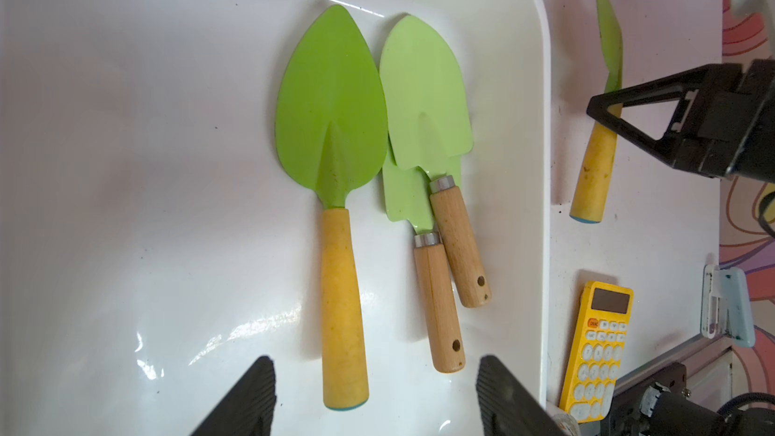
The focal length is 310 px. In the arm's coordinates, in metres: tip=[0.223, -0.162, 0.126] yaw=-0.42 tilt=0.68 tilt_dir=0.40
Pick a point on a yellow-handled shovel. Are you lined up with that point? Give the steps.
Yellow-handled shovel: at (333, 116)
Where the gripper would land, going straight down: (290, 289)
Gap right in the image ≈ 0.025 m
Gap up in the image ≈ 0.099 m
Image right, in the arm's axes = (cos(yaw), sin(yaw)) = (cos(-0.42), sin(-0.42)) = (0.913, -0.408)
Image up, in the arm's axes = (-sin(yaw), cos(yaw)) = (0.408, 0.913)
Move = gap right × image right + gap up × image up = 0.025 × (0.913, -0.408) + 0.099 × (0.408, 0.913) = (0.063, 0.080) m
Target = tip + move = (0.223, -0.162) + (0.063, 0.080) = (0.286, -0.082) m
Distance to move = √(0.063² + 0.080²) = 0.102 m
Lined up (within 0.02 m)? 0.102 ≥ 0.02, so no
